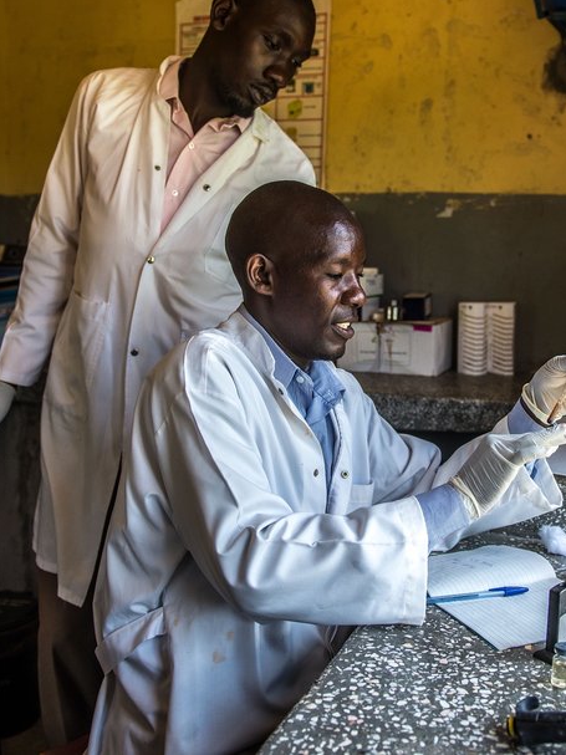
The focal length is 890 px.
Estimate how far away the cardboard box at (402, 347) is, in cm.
258.2
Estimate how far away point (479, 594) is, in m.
1.331
